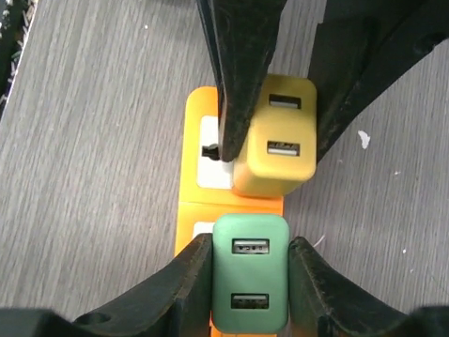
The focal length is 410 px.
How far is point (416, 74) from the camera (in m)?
0.242
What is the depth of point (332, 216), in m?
0.226
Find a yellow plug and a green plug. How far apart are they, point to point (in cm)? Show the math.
Yellow plug: at (278, 134), depth ≈ 14.5 cm
Green plug: at (249, 276), depth ≈ 13.3 cm
Offset in the image plane ≈ 4.9 cm
Depth offset = 14.5 - 13.3 = 1.2 cm
Distance = sqrt(offset in the image plane^2 + depth offset^2) = sqrt(4.9^2 + 1.2^2) = 5.0 cm
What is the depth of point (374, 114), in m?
0.236
